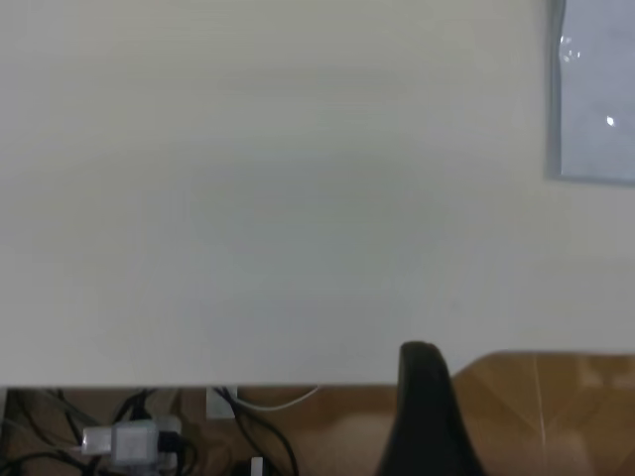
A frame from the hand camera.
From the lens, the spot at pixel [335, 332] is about 44.8 cm away.
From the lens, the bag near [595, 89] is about 51.2 cm away.
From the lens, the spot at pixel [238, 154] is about 48.7 cm away.
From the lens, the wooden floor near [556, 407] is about 122.6 cm away.
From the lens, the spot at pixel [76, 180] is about 47.5 cm away.
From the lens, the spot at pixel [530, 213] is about 48.0 cm away.
